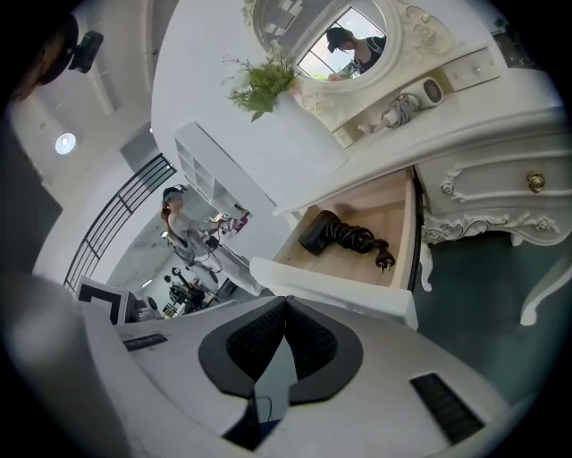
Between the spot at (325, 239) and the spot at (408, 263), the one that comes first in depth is the spot at (408, 263).
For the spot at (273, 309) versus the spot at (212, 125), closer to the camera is the spot at (273, 309).
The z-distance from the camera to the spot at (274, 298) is 10.1 cm.
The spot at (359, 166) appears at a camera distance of 23.0 cm.
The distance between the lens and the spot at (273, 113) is 26.5 cm.
